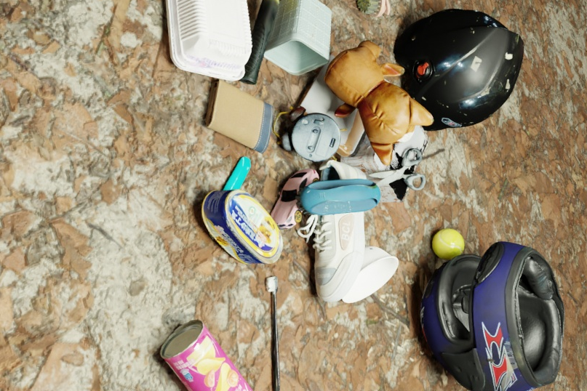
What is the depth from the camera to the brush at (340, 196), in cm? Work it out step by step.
Edge pixels: (299, 199), (380, 194)
Actual size across the view: about 12.9 cm
Apparent size = sqrt((380 - 299)^2 + (199 - 194)^2) = 81 px
Focal length: about 670 px
Distance = focal length * actual size / apparent size = 670 * 12.9 / 81 = 106.7 cm
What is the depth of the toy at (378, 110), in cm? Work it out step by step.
Edge pixels: (337, 54), (411, 132)
Actual size across the view: about 18.2 cm
Apparent size = sqrt((411 - 337)^2 + (132 - 54)^2) = 108 px
Distance = focal length * actual size / apparent size = 670 * 18.2 / 108 = 112.9 cm
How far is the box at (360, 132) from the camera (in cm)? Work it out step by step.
Edge pixels: (328, 62), (422, 188)
Actual size across the view: about 29.4 cm
Apparent size = sqrt((422 - 328)^2 + (188 - 62)^2) = 157 px
Distance = focal length * actual size / apparent size = 670 * 29.4 / 157 = 125.5 cm
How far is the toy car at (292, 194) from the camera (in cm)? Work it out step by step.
Edge pixels: (306, 168), (280, 228)
Actual size across the view: about 10.8 cm
Apparent size = sqrt((306 - 280)^2 + (228 - 168)^2) = 65 px
Distance = focal length * actual size / apparent size = 670 * 10.8 / 65 = 111.3 cm
